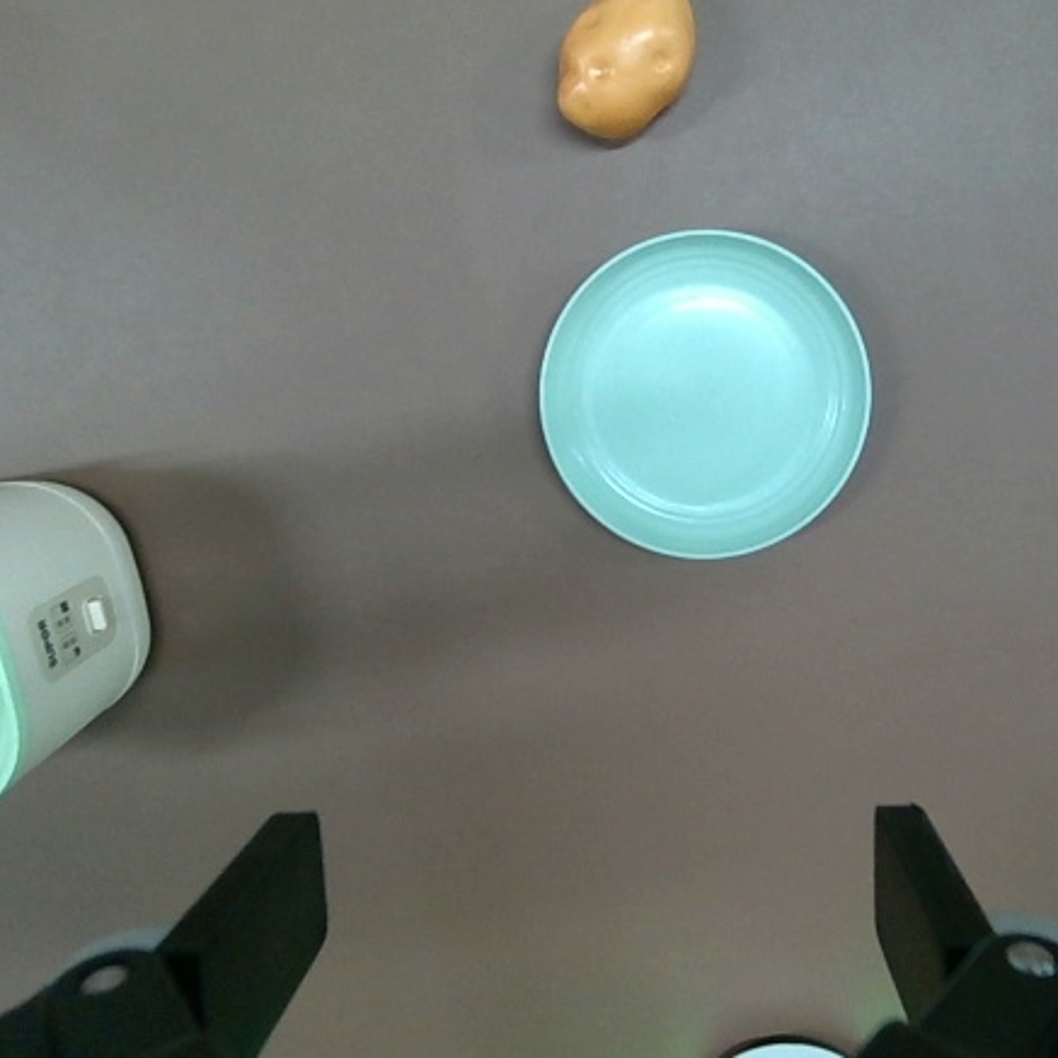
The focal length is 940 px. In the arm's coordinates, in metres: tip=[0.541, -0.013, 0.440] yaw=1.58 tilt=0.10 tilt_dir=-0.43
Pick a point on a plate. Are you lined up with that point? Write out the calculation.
Plate: at (708, 374)
Going straight down, the gripper lands at: (684, 411)
Error right in the image ≈ 0.015 m
Error up in the image ≈ 0.023 m
Image right, in the arm's axes = (cos(yaw), sin(yaw)) = (cos(1.58), sin(1.58)) = (-0.009, 1.000)
Image up, in the arm's axes = (-sin(yaw), cos(yaw)) = (-1.000, -0.009)
Move = error right · image right + error up · image up = 0.015 · (-0.009, 1.000) + 0.023 · (-1.000, -0.009) = (-0.023, 0.015) m
Goal = tip + move = (0.541, -0.013) + (-0.023, 0.015) = (0.518, 0.002) m
Distance to move = √((-0.023)² + 0.015²) = 0.027 m
Lined up (within 0.02 m)? 0.027 ≥ 0.02, so no
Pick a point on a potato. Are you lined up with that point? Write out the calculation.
Potato: at (625, 54)
Going straight down, the gripper lands at: (684, 411)
Error right in the image ≈ -0.026 m
Error up in the image ≈ 0.198 m
Image right, in the arm's axes = (cos(yaw), sin(yaw)) = (cos(1.58), sin(1.58)) = (-0.009, 1.000)
Image up, in the arm's axes = (-sin(yaw), cos(yaw)) = (-1.000, -0.009)
Move = error right · image right + error up · image up = -0.026 · (-0.009, 1.000) + 0.198 · (-1.000, -0.009) = (-0.198, -0.028) m
Goal = tip + move = (0.541, -0.013) + (-0.198, -0.028) = (0.343, -0.041) m
Distance to move = √((-0.198)² + (-0.028)²) = 0.200 m
Lined up (within 0.02 m)? 0.200 ≥ 0.02, so no
